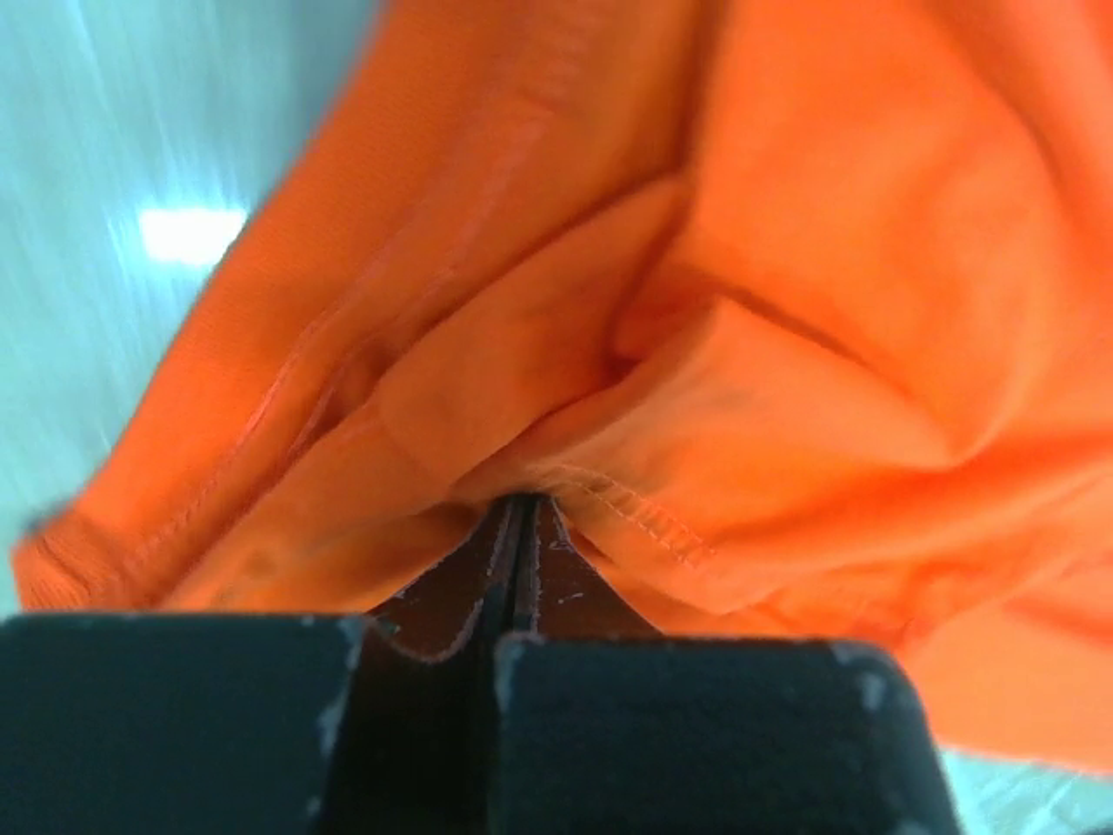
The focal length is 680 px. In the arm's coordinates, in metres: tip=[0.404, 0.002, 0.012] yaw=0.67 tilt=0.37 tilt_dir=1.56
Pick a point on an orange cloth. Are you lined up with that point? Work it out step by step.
Orange cloth: at (743, 279)
Going straight down, the gripper lands at: (526, 502)
Gap right in the image ~ 0.043 m
Gap up in the image ~ 0.049 m
Image right, in the arm's axes = (cos(yaw), sin(yaw)) = (cos(0.67), sin(0.67)) = (0.784, 0.621)
Image up, in the arm's axes = (-sin(yaw), cos(yaw)) = (-0.621, 0.784)
Move = gap right * image right + gap up * image up = 0.043 * (0.784, 0.621) + 0.049 * (-0.621, 0.784) = (0.003, 0.065) m
New position = tip + move = (0.404, 0.002) + (0.003, 0.065) = (0.407, 0.067) m
Length of the move = sqrt(0.003**2 + 0.065**2) = 0.065 m
Lined up (within 0.02 m)? 0.065 >= 0.02, so no
